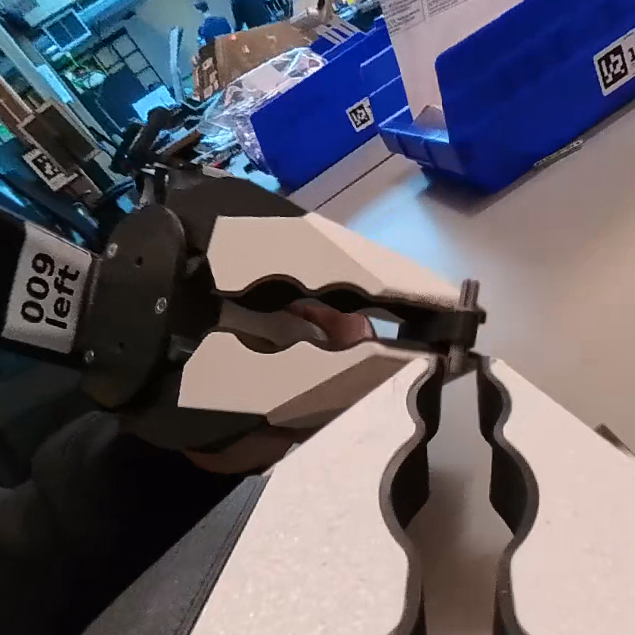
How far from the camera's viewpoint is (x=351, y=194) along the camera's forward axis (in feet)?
2.328

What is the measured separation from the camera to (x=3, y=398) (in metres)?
1.304

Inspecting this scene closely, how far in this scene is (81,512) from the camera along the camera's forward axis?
297mm

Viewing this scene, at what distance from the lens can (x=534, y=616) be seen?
64 mm

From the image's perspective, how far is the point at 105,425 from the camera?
1.012 ft

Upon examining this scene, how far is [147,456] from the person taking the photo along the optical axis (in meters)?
0.295

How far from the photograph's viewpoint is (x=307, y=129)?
86.0 cm

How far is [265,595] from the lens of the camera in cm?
7.4

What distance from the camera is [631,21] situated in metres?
0.439
